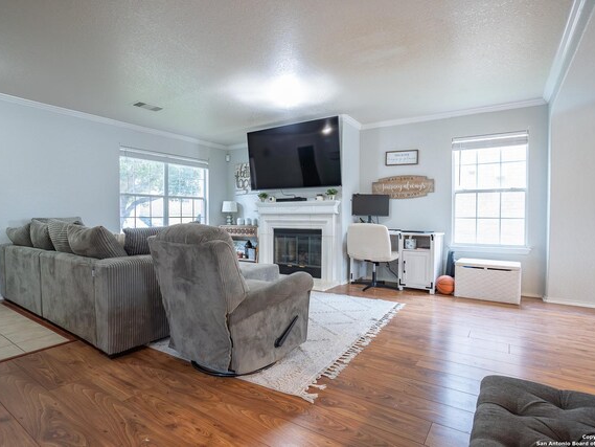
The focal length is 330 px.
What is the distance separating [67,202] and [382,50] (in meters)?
4.37

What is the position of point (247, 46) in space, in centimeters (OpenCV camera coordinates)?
(-43, -150, 280)

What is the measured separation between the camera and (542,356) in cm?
241

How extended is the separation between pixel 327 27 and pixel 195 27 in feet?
3.36

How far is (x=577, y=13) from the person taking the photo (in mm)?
2307

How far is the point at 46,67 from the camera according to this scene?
10.3 ft

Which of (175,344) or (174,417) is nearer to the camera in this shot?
(174,417)

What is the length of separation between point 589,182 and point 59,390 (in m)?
5.23

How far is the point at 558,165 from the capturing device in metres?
3.89

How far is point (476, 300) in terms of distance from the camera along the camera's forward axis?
4051mm

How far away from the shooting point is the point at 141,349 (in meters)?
2.47

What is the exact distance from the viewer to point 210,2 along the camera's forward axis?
2.23 m

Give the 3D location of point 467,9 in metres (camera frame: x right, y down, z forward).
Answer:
(1.19, -1.49, 2.32)

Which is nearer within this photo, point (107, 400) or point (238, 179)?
point (107, 400)

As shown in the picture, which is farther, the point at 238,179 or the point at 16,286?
the point at 238,179

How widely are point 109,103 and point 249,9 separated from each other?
2.79m

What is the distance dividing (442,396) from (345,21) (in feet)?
8.46

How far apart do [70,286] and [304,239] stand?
336 centimetres

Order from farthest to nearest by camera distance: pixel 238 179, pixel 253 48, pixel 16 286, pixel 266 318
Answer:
pixel 238 179
pixel 16 286
pixel 253 48
pixel 266 318

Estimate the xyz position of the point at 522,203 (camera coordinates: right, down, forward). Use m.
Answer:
(2.93, -0.26, 4.35)

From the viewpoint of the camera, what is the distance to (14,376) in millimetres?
2052

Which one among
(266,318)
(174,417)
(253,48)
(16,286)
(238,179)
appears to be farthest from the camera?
(238,179)

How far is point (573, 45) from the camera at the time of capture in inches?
103
